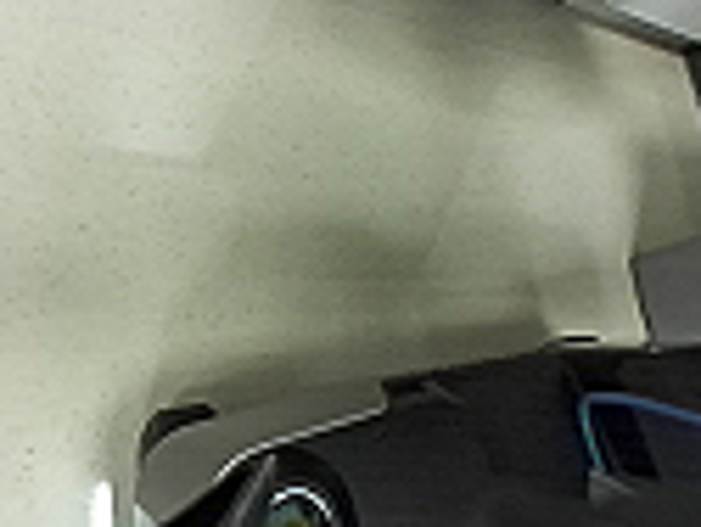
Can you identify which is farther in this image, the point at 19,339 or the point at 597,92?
the point at 597,92

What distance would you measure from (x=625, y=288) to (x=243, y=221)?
78.3cm

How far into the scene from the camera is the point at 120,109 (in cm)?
64.7

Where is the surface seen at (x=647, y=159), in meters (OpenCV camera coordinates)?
(0.691, -0.242, 1.196)

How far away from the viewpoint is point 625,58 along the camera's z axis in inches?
49.91

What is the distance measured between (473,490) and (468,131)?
27.30 inches

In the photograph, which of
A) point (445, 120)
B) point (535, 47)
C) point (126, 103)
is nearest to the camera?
point (126, 103)

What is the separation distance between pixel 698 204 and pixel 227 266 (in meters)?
1.175

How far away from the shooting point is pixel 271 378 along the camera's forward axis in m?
0.635

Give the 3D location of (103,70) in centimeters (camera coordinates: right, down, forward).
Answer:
(-31.9, -25.0, 65.1)

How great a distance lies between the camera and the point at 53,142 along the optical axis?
0.599 m

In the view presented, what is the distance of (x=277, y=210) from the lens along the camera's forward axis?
709 millimetres

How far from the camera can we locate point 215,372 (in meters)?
0.605

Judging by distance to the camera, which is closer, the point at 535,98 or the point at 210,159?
the point at 210,159

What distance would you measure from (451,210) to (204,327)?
0.459 m

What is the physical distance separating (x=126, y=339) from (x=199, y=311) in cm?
8.7

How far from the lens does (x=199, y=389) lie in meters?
0.592

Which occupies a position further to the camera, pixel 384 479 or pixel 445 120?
pixel 445 120

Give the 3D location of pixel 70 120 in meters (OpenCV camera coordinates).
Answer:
(-0.342, -0.175, 0.614)

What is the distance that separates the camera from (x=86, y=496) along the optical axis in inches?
20.51

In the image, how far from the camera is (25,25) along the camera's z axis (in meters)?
0.621

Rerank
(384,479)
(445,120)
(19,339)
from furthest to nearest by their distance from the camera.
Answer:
1. (445,120)
2. (19,339)
3. (384,479)

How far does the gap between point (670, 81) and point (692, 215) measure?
388 millimetres
